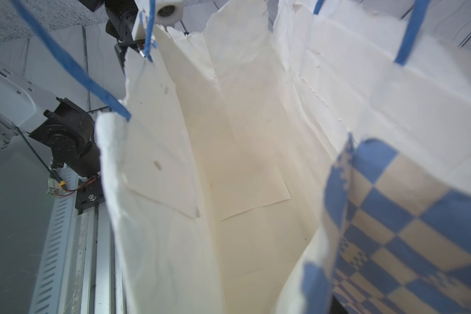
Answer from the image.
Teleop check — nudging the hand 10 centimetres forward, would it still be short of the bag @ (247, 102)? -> Yes.
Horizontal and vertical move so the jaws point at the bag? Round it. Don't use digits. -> Zero centimetres to the right, then five centimetres up.
